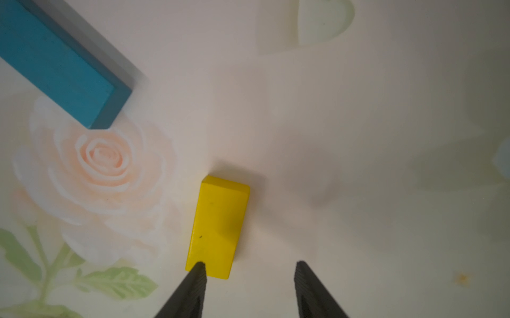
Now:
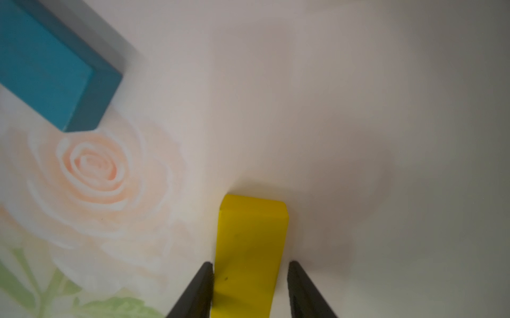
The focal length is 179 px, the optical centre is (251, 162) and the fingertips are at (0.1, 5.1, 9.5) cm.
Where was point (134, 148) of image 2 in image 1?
[137, 142]
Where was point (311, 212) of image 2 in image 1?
[270, 192]
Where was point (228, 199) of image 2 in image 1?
[208, 178]
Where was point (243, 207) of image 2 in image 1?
[217, 182]
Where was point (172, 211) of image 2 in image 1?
[164, 191]
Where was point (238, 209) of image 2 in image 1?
[215, 185]
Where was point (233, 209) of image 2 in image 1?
[211, 184]
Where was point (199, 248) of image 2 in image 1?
[183, 220]
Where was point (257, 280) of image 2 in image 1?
[224, 239]
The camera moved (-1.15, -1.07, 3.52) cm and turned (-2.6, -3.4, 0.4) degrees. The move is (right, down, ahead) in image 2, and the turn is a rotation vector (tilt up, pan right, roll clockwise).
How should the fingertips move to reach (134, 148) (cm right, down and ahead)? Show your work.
In image 1: (137, 142)
Lens distortion: small
Corrected for the turn = (137, 142) rotated by (2.6, 3.4, -0.4) degrees = (151, 135)
Shift in x = 151 - 134 = 17 px
Pixels from centre = 151 - 251 = -100 px
Depth = (focal length * move right - pixels from centre * move ahead) / shift = (179 * (-1.15) - (-100) * 3.52) / 17 = (-205.85 - (-352)) / 17 = 146.15 / 17 = 8.6 cm
Right of the camera = (x - centre x) * depth / focal length = (134 - 251) * 8.6 / 179 = -5.6 cm
Down from the camera = (y - centre y) * depth / focal length = (148 - 162) * 8.6 / 179 = -0.7 cm
From the fingertips = (right, down, depth) - fingertips = (-5.6, -0.7, 8.6) - (0.1, 5.1, 9.5) = (-5.7, -5.8, -0.9) cm
Between the fingers? no
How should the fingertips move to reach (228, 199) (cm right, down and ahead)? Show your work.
In image 1: (208, 178)
Lens distortion: small
Corrected for the turn = (208, 178) rotated by (2.6, 3.4, -0.4) degrees = (219, 170)
Shift in y = 170 - 199 = -29 px
Pixels from centre = 170 - 162 = 8 px
Depth = (focal length * move down - pixels from centre * move ahead) / shift = (179 * (-1.07) - 8 * 3.52) / (-29) = (-191.53 - 28.16) / (-29) = -219.69 / (-29) = 7.6 cm
Right of the camera = (x - centre x) * depth / focal length = (228 - 251) * 7.6 / 179 = -1.0 cm
Down from the camera = (y - centre y) * depth / focal length = (199 - 162) * 7.6 / 179 = 1.6 cm
From the fingertips = (right, down, depth) - fingertips = (-1.0, 1.6, 7.6) - (0.1, 5.1, 9.5) = (-1.1, -3.5, -1.9) cm
Between the fingers? no
